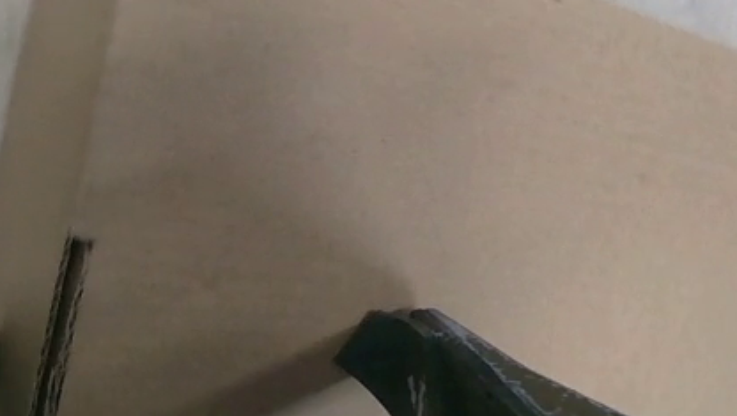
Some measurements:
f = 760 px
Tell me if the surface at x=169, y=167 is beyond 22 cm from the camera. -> no
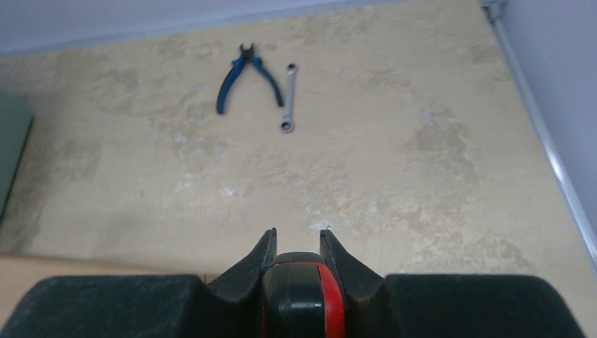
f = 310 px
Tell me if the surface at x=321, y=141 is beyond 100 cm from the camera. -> no
